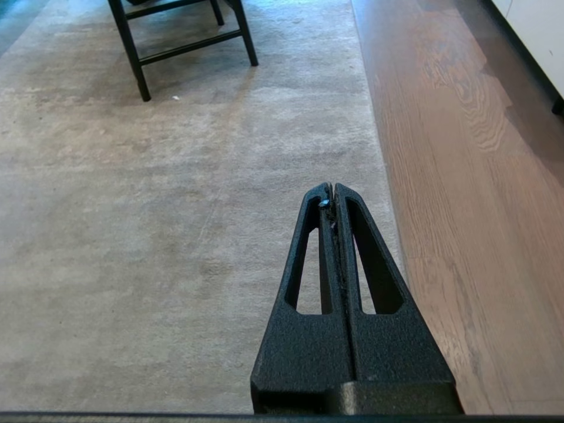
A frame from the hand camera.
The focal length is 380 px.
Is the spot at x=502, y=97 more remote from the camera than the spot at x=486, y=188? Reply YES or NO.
YES.
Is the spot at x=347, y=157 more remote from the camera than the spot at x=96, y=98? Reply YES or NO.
NO.
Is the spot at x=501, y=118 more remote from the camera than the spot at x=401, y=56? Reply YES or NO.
NO.
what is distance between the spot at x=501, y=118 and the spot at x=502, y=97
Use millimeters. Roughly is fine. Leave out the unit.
108
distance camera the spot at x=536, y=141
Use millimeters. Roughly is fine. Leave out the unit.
1020
